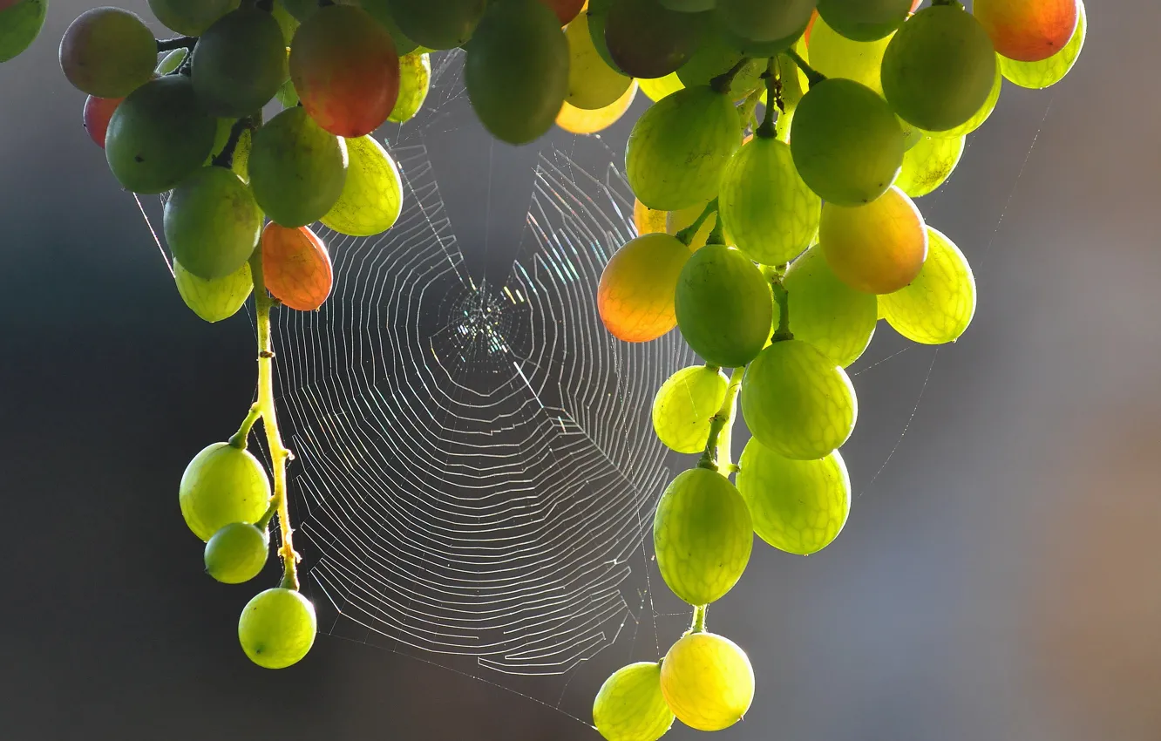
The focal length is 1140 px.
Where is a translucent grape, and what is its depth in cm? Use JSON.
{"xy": [702, 535], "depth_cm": 14.4}
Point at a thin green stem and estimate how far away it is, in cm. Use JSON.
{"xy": [273, 422], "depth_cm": 16.3}
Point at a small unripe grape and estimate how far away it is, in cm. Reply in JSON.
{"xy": [278, 628], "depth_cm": 16.6}
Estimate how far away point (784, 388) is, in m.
0.140
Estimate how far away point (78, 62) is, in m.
0.138
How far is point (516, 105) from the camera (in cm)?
12.4
